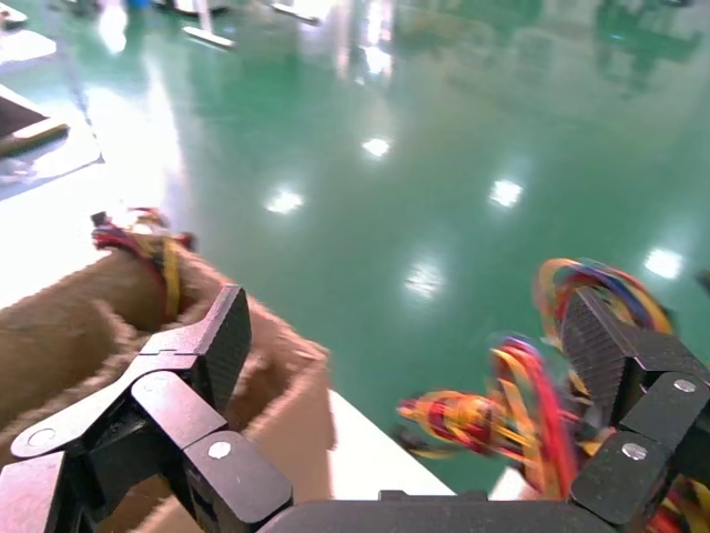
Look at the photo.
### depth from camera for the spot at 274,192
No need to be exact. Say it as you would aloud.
Two hundred twenty-four centimetres

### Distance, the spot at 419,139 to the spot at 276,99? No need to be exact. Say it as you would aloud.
Ninety-six centimetres

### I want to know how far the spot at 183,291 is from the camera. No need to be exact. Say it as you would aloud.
Fifty-two centimetres

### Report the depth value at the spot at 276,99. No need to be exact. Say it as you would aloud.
Two hundred ninety-eight centimetres

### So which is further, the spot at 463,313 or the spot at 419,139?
The spot at 419,139

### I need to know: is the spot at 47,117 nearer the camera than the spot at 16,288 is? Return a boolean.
False

